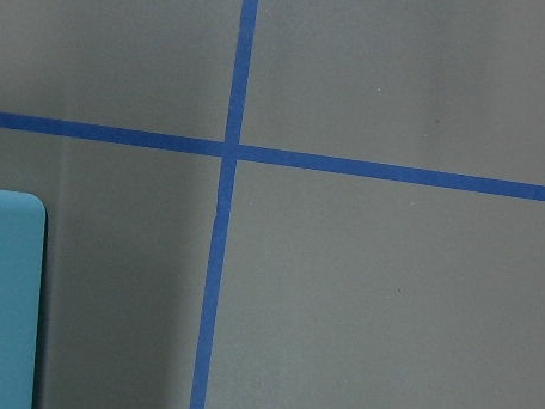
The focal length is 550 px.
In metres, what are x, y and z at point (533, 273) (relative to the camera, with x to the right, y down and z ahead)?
(0.182, 0.048, 0.375)

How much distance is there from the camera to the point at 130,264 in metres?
0.380

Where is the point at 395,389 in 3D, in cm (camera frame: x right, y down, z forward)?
(8.6, 13.0, 37.9)

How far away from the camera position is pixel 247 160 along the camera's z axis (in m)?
0.376

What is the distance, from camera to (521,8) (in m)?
0.371

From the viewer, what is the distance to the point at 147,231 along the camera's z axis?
0.379 metres

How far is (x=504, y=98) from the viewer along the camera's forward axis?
0.372 meters

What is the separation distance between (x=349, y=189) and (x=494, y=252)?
0.110 metres

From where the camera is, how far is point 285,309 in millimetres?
379

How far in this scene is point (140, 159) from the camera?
0.377m

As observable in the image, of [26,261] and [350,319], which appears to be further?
[350,319]

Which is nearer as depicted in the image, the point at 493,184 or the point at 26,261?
the point at 26,261

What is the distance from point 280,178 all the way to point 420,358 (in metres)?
0.159

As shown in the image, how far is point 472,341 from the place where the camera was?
37.7cm

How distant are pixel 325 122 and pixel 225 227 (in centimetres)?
9.9

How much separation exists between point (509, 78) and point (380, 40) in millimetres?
92

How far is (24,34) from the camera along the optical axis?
1.235 feet

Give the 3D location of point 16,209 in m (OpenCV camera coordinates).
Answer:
(-0.145, 0.003, 0.317)

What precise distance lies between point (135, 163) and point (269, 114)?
0.315 feet

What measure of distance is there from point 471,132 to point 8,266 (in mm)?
302

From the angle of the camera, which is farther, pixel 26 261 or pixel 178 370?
pixel 178 370
